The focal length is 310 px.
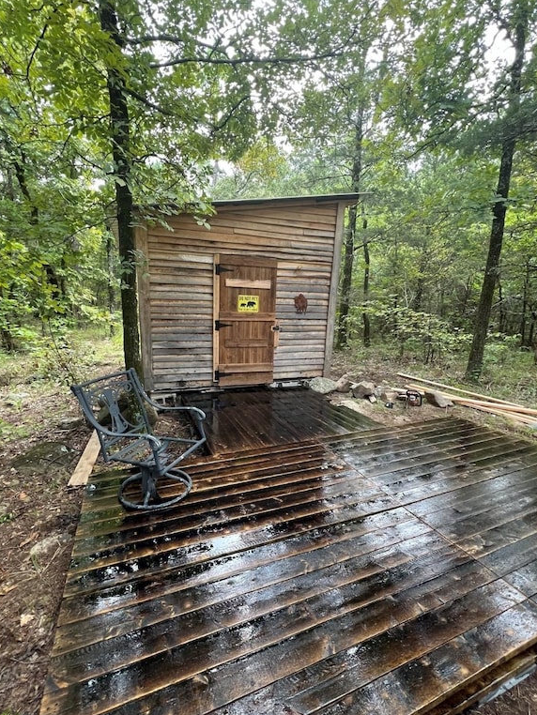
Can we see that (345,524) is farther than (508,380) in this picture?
No

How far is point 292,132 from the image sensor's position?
4.48 metres

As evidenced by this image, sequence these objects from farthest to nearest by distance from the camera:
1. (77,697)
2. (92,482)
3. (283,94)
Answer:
(283,94) → (92,482) → (77,697)

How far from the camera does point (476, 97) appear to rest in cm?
463

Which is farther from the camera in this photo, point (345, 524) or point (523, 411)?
point (523, 411)

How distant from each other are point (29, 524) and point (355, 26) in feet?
18.6

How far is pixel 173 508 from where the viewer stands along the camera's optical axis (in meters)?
2.17

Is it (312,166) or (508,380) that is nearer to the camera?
(508,380)

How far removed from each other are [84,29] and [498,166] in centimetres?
582

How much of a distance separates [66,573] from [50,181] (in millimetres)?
6236

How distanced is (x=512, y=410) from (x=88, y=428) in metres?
5.58

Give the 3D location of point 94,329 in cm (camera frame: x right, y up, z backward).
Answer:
(-574, 89, -1001)

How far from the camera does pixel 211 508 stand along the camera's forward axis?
2.17 meters

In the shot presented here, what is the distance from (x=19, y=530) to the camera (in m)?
2.04

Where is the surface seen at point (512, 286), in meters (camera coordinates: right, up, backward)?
(6.59, 1.90, -8.72)

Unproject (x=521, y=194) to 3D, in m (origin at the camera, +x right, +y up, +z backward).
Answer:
(3.66, 2.35, -4.70)

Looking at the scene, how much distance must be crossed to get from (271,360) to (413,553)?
3.73 meters

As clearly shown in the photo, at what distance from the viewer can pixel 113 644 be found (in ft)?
4.19

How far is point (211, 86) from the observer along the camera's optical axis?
3977 mm

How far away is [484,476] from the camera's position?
2774mm

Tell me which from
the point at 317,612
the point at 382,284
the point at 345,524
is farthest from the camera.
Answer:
the point at 382,284

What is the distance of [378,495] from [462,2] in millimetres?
6318

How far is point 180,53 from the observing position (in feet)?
10.9
